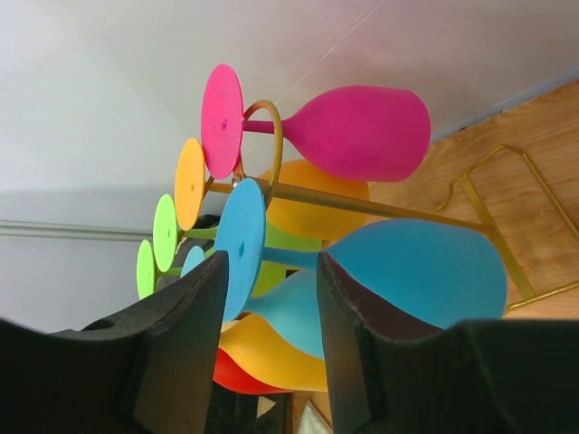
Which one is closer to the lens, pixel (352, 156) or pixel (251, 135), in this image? pixel (352, 156)
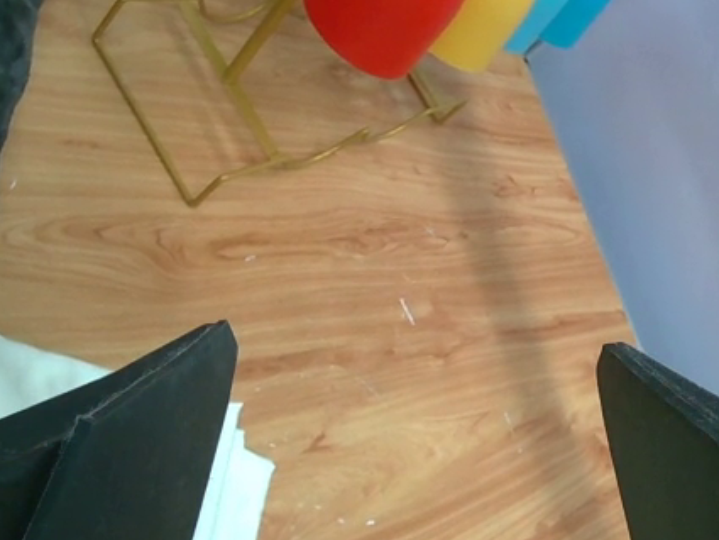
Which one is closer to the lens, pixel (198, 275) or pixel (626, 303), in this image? pixel (198, 275)
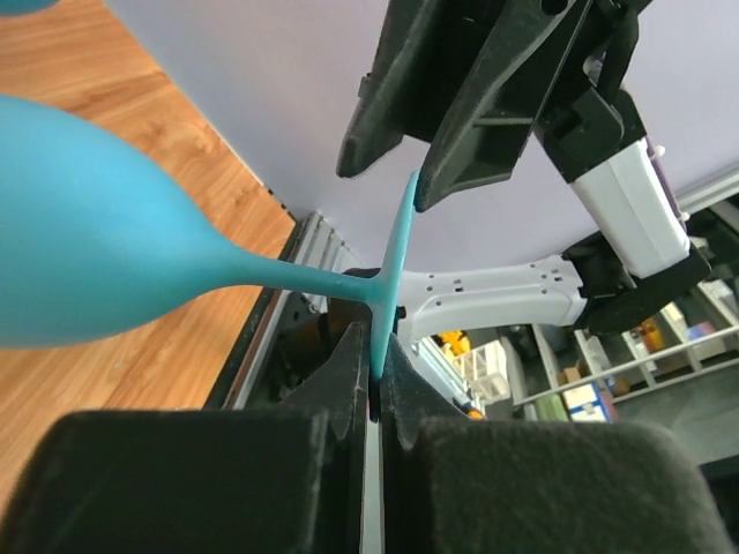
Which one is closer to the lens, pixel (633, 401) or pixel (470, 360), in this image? pixel (470, 360)
